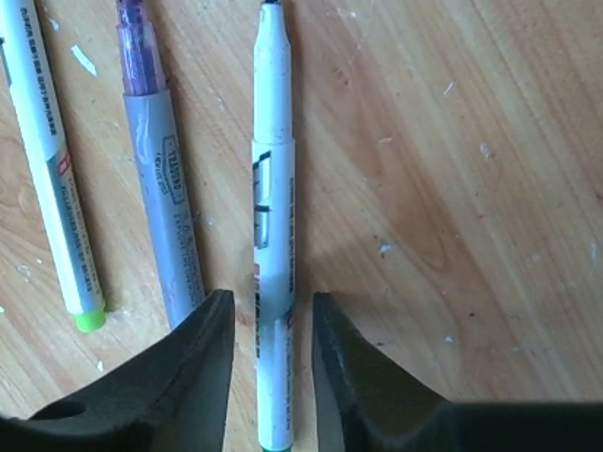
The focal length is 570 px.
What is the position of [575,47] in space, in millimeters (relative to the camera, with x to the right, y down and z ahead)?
(53, -34, 109)

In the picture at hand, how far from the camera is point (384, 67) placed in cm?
12.1

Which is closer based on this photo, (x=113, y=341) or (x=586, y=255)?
(x=586, y=255)

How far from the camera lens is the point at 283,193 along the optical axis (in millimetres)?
132

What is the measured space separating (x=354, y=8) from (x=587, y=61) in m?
0.047

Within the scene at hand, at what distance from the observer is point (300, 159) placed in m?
0.135

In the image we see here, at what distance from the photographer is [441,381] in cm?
15.0

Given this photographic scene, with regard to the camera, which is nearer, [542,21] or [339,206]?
[542,21]

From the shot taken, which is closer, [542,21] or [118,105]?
[542,21]

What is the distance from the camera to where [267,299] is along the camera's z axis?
14.4 centimetres

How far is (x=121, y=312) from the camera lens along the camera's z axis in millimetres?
174

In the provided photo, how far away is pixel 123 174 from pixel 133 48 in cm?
3.8

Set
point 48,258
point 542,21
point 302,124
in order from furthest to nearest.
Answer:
1. point 48,258
2. point 302,124
3. point 542,21

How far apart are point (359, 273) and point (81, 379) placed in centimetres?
11.2

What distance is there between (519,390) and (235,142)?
0.095m

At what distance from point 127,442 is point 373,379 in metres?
0.043

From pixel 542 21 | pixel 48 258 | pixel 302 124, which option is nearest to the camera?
pixel 542 21

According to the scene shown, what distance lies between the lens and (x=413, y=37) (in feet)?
0.383

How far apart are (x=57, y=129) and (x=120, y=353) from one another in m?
0.076

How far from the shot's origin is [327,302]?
0.440 ft

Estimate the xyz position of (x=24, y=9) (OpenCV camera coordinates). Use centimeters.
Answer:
(-6.6, -5.1, 13.3)

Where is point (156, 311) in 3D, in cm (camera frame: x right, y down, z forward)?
(-4.3, 2.6, 17.0)

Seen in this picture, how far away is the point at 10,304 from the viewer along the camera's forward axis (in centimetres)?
18.8
